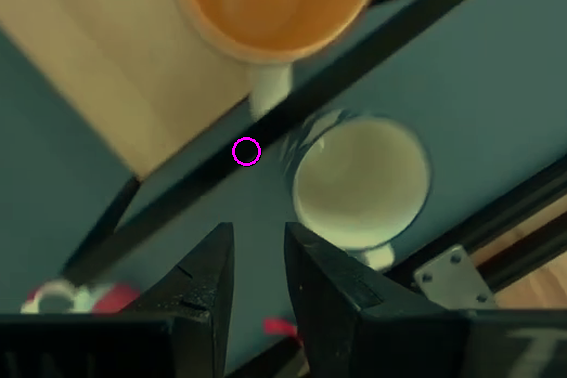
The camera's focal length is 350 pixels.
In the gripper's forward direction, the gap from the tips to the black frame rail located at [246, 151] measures 21.3 centimeters.
